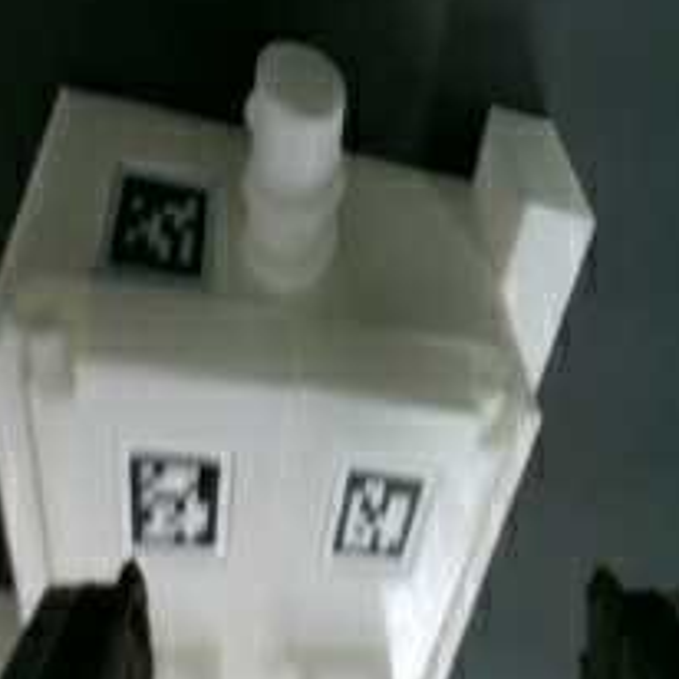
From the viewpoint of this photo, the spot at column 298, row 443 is 119 mm away.
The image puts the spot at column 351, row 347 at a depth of 121 mm.
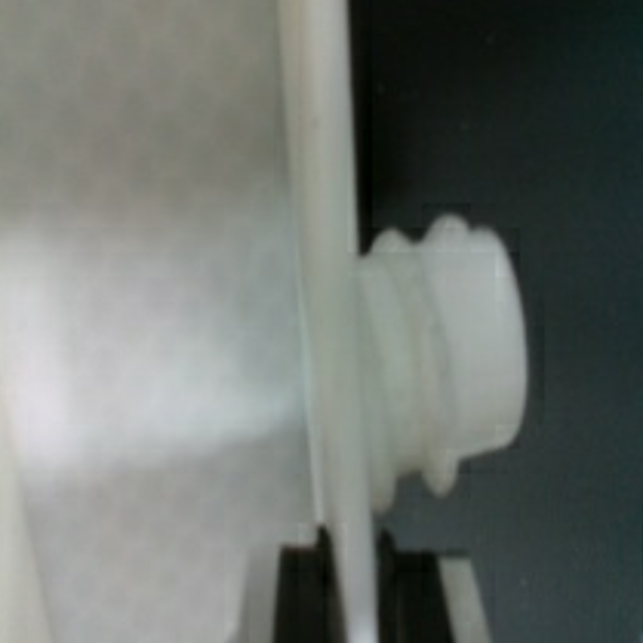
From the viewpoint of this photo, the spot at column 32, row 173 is 101 mm away.
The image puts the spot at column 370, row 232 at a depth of 103 mm.
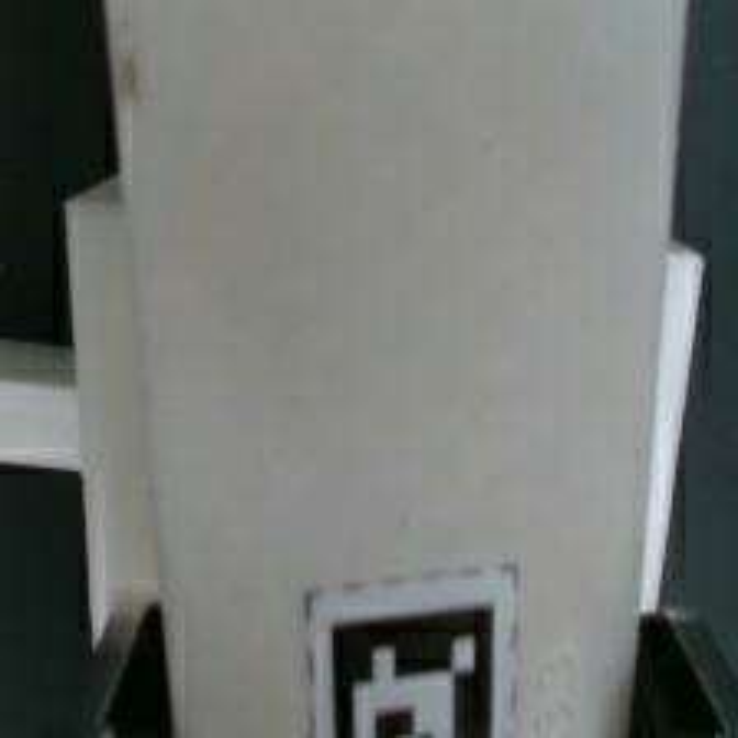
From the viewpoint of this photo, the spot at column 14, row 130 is 217 mm away.
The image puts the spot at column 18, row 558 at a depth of 247 mm.
